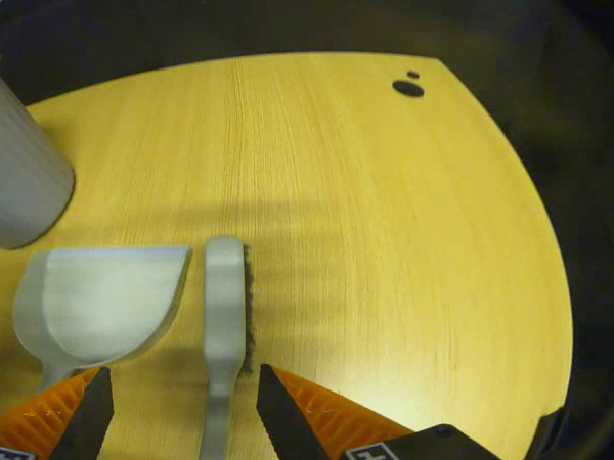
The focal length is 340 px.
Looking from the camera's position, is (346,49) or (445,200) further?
(346,49)

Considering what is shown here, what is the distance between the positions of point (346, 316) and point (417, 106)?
0.388m

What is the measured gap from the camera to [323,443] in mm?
92

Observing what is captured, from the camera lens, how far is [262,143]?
16.47 inches

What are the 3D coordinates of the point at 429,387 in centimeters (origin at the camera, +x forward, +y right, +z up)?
(27.4, 13.8, -16.1)

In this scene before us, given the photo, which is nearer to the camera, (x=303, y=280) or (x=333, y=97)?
(x=303, y=280)

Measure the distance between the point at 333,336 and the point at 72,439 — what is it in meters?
0.254

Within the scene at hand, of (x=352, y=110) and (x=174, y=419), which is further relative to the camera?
(x=352, y=110)

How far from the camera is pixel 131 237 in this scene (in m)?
0.340

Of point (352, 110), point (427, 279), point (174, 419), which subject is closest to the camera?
point (174, 419)

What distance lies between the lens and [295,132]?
0.432 m

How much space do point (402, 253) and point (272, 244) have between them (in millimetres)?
142

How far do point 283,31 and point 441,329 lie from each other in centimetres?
56.5

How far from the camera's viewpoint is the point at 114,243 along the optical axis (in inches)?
13.17

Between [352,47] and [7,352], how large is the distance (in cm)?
80.6

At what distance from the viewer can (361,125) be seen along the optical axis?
1.460 ft

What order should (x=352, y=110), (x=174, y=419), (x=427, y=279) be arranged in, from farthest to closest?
(x=352, y=110)
(x=427, y=279)
(x=174, y=419)

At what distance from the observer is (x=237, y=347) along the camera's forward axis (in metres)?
0.254

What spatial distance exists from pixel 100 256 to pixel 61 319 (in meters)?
0.098

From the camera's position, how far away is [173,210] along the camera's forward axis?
0.362 meters

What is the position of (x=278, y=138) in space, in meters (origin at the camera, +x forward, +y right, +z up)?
(0.425, -0.030, 0.137)

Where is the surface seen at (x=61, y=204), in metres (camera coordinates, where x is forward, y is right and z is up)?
(0.346, -0.320, 0.045)

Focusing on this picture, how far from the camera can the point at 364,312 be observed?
310 mm
